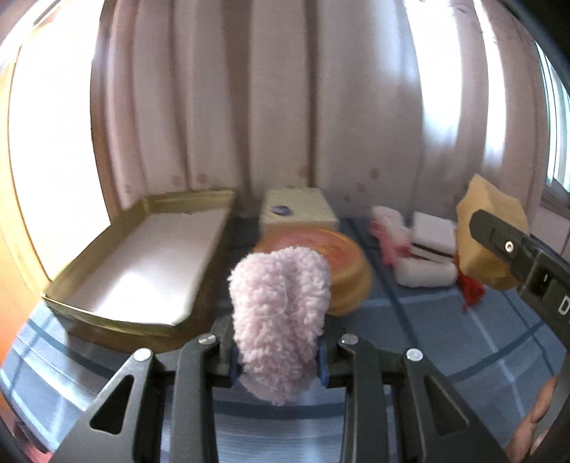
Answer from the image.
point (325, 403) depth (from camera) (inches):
5
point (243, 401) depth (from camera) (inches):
5
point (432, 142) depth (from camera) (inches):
12
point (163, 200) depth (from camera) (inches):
14
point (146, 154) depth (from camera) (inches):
12
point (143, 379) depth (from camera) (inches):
2
